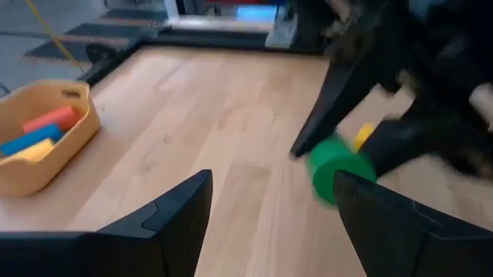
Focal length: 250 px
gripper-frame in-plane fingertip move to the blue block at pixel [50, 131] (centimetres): 26 to the left, 4 down
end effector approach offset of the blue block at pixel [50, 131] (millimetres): 200
